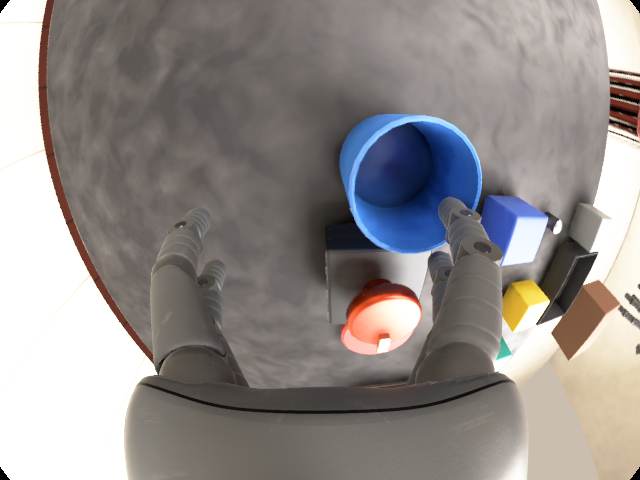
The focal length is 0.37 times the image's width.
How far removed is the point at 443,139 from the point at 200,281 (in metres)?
0.173

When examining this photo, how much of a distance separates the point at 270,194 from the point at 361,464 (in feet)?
0.622

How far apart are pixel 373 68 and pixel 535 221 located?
0.600 ft

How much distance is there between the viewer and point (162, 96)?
5.66 inches

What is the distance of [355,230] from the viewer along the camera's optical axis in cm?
18.5

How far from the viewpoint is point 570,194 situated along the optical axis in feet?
0.573

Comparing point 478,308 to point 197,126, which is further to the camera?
point 197,126

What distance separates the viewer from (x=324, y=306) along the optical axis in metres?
0.255

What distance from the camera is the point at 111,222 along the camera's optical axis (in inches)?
8.03

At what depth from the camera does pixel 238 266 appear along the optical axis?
0.752 ft

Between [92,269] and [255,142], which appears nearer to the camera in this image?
[255,142]

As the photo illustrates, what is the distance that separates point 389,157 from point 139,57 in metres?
0.242

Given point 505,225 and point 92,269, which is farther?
point 92,269

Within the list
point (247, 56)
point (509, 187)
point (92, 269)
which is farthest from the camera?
point (92, 269)

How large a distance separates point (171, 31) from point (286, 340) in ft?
1.188

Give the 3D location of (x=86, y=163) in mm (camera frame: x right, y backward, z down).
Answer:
(-268, -166, -88)

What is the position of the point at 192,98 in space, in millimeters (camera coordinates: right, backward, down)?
(-103, -148, -114)

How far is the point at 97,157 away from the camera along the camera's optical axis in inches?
6.47

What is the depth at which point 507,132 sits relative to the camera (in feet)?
0.503

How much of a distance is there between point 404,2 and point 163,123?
222 millimetres

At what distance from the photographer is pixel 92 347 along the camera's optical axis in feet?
0.703

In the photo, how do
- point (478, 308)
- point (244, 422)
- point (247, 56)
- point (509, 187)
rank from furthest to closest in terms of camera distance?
point (509, 187), point (247, 56), point (478, 308), point (244, 422)

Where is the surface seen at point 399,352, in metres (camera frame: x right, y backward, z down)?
(0.116, -0.306, 0.165)
